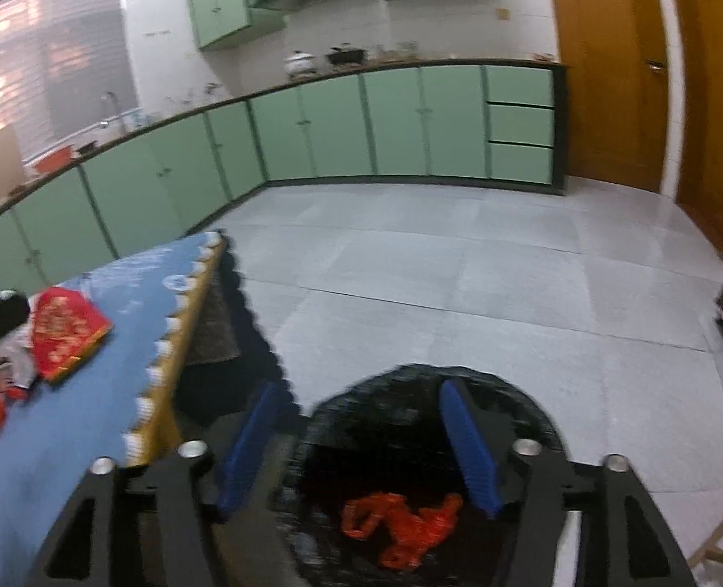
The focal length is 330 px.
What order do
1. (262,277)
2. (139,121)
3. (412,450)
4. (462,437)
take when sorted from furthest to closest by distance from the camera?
(139,121)
(262,277)
(412,450)
(462,437)

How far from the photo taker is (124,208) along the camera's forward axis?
145.1 centimetres

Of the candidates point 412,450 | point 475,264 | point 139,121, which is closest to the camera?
point 412,450

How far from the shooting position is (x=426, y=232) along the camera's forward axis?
1465mm

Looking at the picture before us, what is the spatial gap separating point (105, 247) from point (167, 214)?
0.463 meters

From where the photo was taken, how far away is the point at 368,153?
6.674ft

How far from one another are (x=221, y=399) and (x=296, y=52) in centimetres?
248.2

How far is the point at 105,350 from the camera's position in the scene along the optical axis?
254 millimetres

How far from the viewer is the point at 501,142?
164.1 cm

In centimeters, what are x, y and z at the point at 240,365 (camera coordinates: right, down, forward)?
(-22.8, 13.4, 58.3)

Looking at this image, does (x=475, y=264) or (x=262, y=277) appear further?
(x=262, y=277)

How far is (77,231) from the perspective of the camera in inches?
47.79

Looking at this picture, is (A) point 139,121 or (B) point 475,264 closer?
(B) point 475,264

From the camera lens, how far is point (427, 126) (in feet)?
5.815

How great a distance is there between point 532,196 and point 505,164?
0.244m

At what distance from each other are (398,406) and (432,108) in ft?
5.888

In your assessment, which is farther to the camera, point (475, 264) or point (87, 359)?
point (475, 264)

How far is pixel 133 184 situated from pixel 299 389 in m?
1.553

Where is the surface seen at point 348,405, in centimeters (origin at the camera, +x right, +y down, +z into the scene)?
(-1.8, 14.9, 42.5)

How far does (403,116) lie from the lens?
1789mm

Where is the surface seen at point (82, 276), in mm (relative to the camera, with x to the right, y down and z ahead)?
(-476, -30, 417)

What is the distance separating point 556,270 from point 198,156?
2122 mm

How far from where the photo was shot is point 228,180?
2.142 metres
